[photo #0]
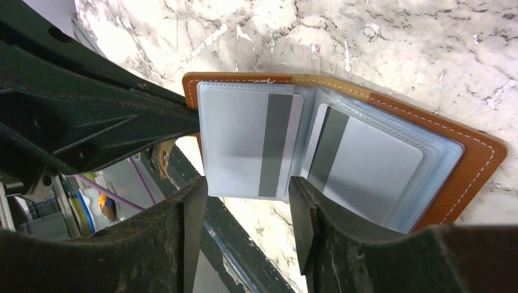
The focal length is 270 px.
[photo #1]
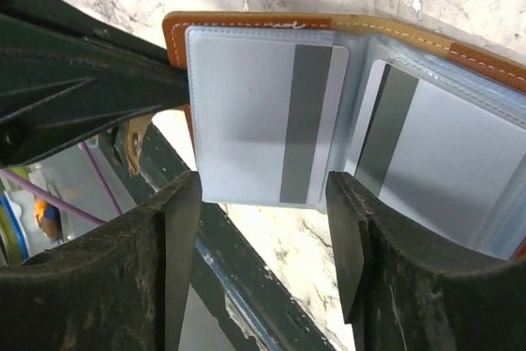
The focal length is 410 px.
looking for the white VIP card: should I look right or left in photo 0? right
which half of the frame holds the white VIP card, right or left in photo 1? right
